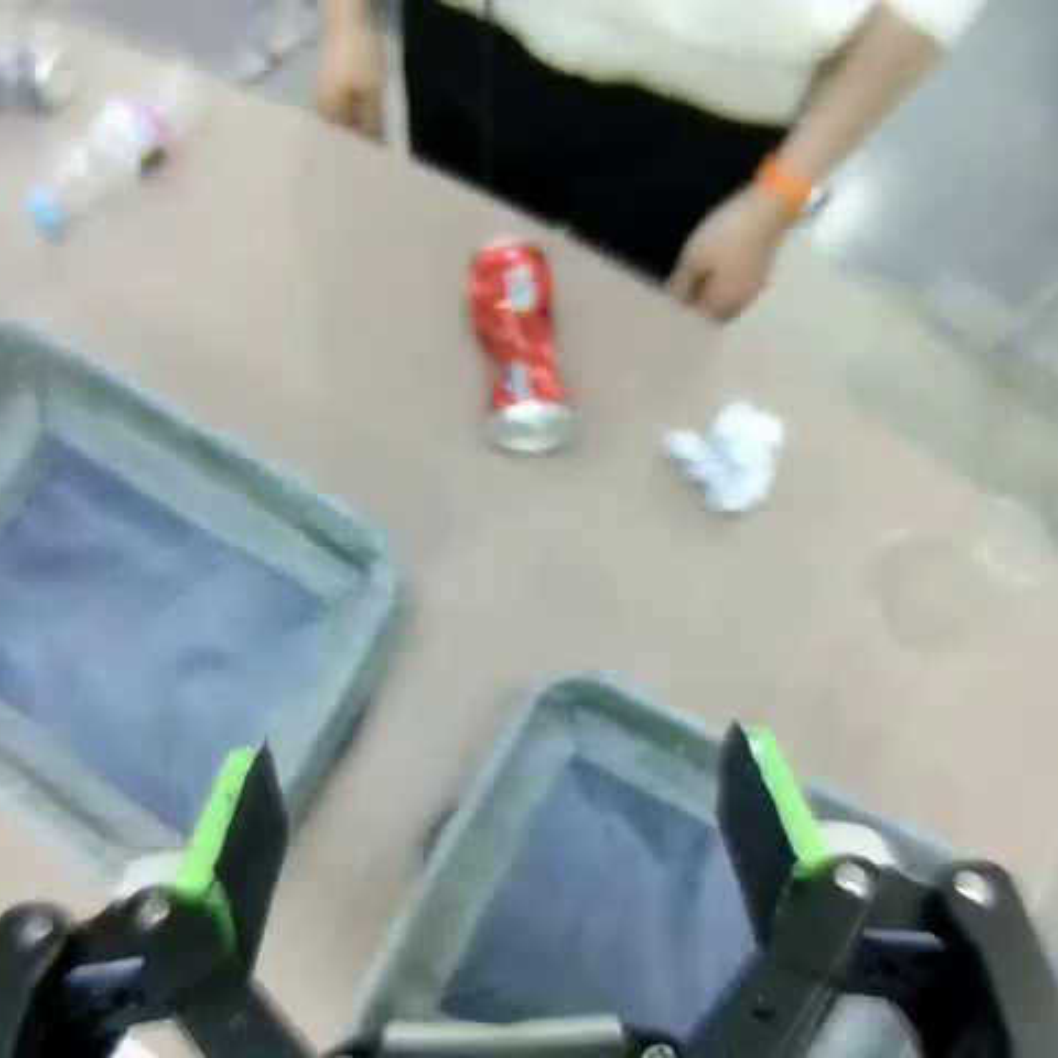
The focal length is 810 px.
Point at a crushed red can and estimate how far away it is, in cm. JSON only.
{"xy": [510, 281], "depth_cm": 47.7}
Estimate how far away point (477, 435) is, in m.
0.494
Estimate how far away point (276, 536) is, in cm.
45.4
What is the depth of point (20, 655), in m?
0.433
